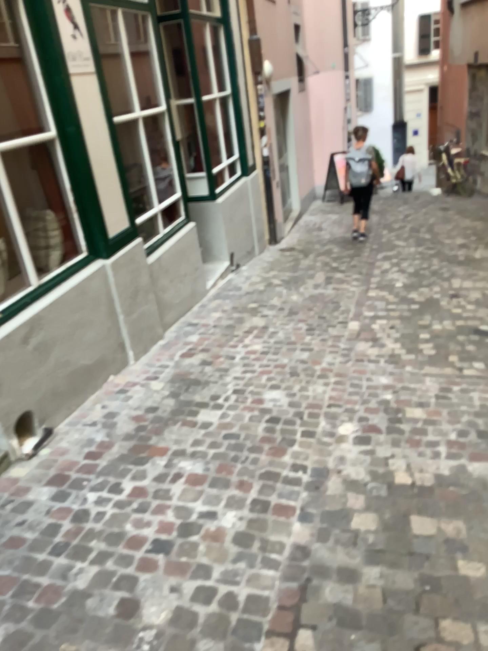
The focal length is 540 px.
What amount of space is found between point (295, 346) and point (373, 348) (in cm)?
56

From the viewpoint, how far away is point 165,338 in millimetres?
4242

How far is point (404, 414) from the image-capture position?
289cm

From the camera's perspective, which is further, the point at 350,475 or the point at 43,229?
the point at 43,229

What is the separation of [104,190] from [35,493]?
75.8 inches

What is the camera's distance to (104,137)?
11.2ft

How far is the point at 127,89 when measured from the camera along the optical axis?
13.4ft

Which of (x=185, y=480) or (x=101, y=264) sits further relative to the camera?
(x=101, y=264)

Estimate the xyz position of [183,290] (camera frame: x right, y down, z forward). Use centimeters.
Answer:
(-54, -25, 480)

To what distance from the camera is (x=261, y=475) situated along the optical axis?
247 centimetres

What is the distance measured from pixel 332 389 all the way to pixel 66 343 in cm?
159

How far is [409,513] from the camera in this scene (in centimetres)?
214

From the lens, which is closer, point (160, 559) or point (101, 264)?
point (160, 559)

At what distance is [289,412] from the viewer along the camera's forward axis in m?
3.02

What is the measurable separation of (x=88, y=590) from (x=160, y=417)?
48.2 inches

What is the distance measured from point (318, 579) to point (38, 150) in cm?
252

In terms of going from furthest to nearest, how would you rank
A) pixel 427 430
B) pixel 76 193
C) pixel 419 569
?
pixel 76 193
pixel 427 430
pixel 419 569

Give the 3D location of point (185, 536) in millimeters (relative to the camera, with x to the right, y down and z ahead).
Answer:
(-226, 860, 2115)

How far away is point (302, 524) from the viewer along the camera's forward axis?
215cm

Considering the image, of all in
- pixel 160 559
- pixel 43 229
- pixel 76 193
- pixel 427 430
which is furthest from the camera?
pixel 76 193

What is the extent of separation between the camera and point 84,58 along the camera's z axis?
3264mm

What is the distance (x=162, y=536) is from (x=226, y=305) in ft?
9.83

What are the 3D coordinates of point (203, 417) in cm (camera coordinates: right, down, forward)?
(-22, 56, 302)
